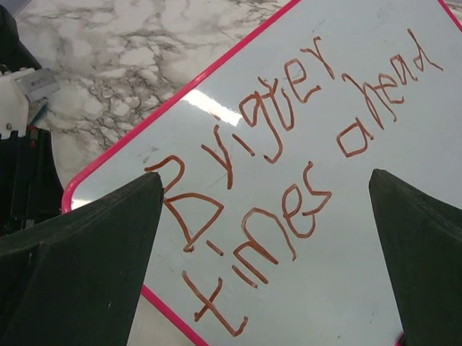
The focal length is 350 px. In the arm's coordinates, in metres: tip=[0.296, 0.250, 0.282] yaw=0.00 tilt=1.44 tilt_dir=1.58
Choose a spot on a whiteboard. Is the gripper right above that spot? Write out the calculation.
Whiteboard: pixel (363, 78)
Spot straight below the gripper: (286, 264)
Gap right in the image ≈ 0.081 m
Gap up in the image ≈ 0.167 m
Image right, in the arm's axes = (cos(yaw), sin(yaw)) = (cos(0.00), sin(0.00)) = (1.000, 0.000)
Image up, in the arm's axes = (-sin(yaw), cos(yaw)) = (0.000, 1.000)
Move = gap right * image right + gap up * image up = 0.081 * (1.000, 0.000) + 0.167 * (0.000, 1.000) = (0.081, 0.167) m
New position = tip + move = (0.296, 0.250) + (0.081, 0.167) = (0.377, 0.417) m
Length of the move = sqrt(0.081^2 + 0.167^2) = 0.186 m
Lined up (within 0.02 m)? 0.186 >= 0.02, so no
